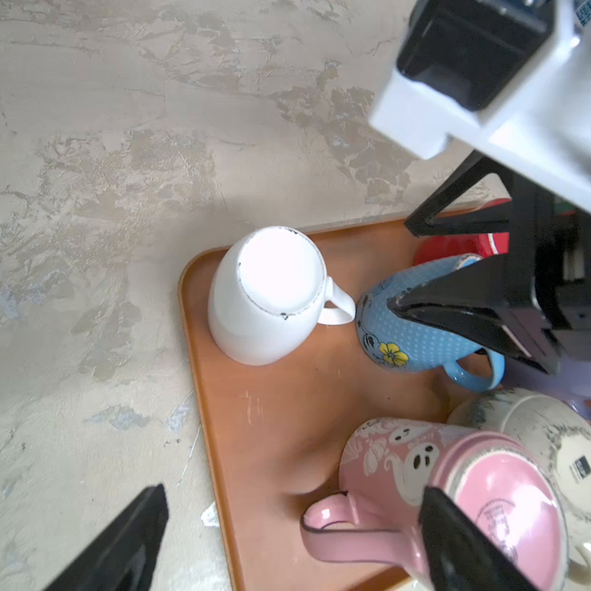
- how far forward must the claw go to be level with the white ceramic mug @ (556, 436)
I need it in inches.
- 3.7 in
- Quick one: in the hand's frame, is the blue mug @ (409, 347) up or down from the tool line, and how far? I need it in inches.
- 2.5 in down
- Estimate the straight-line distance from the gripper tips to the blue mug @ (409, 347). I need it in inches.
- 7.1 in
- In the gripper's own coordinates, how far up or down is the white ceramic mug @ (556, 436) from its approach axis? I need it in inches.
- 3.8 in down
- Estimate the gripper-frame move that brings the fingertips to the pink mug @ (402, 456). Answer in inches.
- 2.7 in to the right; 3.5 in down; 2.9 in forward
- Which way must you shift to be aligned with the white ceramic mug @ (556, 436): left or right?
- Right
